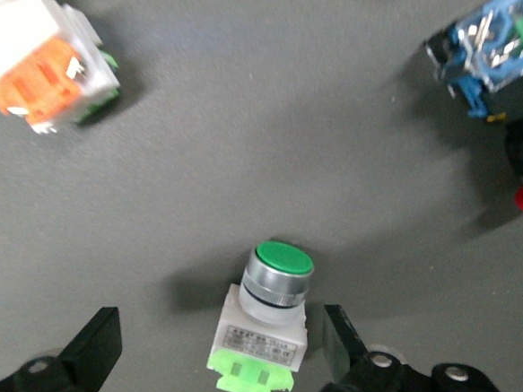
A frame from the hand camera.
To center on the green-topped white button near x=265, y=323, the arm must translate right.
To line the gripper up with the orange-topped white button near x=40, y=64, it needs to move 0.061 metres left.
According to the wrist camera, the green-topped white button near x=265, y=323 sits relative to the claw's center line at 0.014 metres up.
Seen from the hand camera, aiming at the orange-topped white button near x=40, y=64 calls for a shift up.
